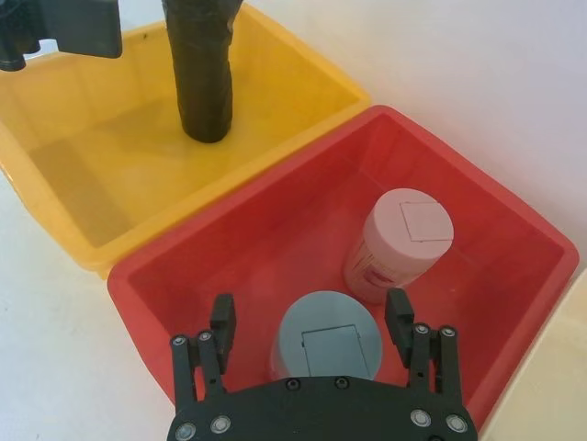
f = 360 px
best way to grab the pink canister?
Grip it around the sides with even, moderate force and lift it clear of the bin wall.

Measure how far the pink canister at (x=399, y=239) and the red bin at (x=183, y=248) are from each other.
12.3 centimetres

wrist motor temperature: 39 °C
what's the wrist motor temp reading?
39 °C

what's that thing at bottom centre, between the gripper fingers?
It's a round container with a grey-blue lid.

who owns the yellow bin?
Can't tell from the photo.

